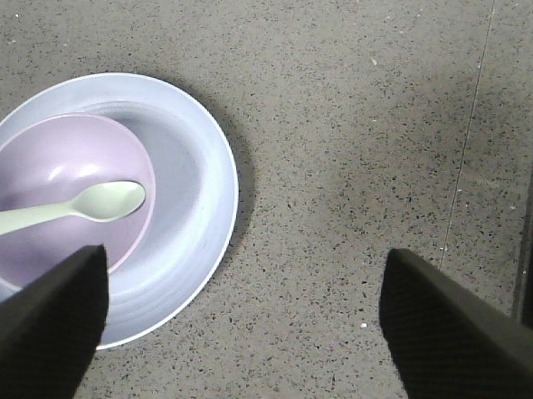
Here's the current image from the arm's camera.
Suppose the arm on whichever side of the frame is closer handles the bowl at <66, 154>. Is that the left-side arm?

yes

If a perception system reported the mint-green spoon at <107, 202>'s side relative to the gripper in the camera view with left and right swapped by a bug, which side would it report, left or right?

right

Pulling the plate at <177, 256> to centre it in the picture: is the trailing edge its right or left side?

left

